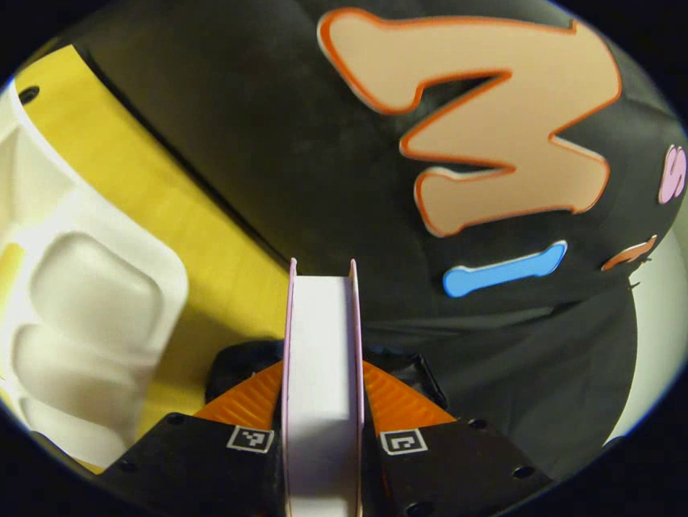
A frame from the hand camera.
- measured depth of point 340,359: 4.4 inches.
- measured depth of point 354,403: 3.8 inches.
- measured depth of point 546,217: 11.6 inches.
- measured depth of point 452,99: 6.3 inches.
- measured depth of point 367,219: 13.6 inches.
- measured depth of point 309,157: 10.1 inches.
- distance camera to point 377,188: 11.3 inches.
